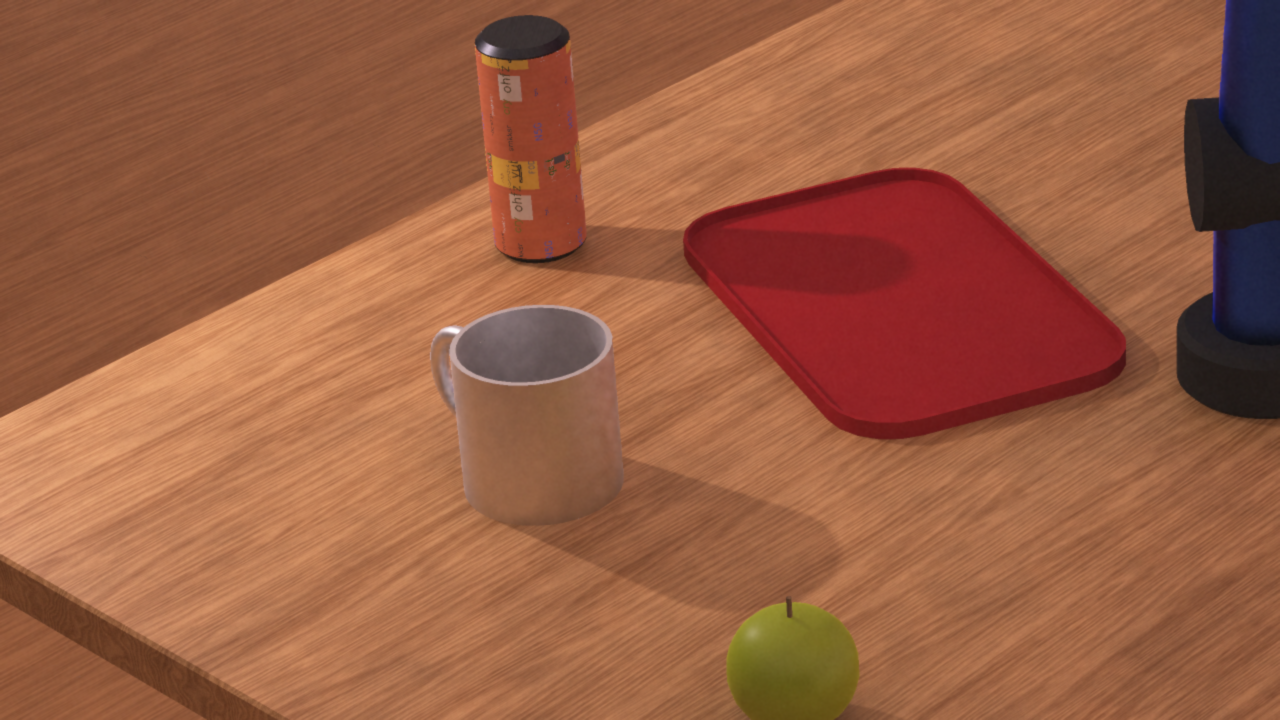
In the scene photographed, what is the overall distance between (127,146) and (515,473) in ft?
8.226

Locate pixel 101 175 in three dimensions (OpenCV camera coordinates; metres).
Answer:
(-0.614, -0.210, 4.214)

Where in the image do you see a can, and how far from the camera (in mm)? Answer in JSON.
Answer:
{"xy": [531, 138], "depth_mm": 2058}

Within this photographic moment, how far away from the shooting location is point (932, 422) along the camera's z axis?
1.906 m

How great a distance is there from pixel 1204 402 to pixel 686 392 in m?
0.272

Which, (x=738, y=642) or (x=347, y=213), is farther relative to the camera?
(x=347, y=213)

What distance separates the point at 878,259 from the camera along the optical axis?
6.795ft

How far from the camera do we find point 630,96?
14.106ft

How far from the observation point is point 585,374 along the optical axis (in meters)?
1.826

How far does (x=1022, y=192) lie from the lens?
2.137m

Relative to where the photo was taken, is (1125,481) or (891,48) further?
(891,48)

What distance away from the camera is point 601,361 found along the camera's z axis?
1.834 metres

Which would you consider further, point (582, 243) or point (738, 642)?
point (582, 243)

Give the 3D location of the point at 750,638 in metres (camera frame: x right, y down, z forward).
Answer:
(0.050, 0.126, 1.666)

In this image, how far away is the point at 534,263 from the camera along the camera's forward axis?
2.102m

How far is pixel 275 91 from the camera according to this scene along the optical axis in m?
4.378

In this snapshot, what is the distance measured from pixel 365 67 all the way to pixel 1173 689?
2828 millimetres

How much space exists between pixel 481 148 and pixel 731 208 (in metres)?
2.102
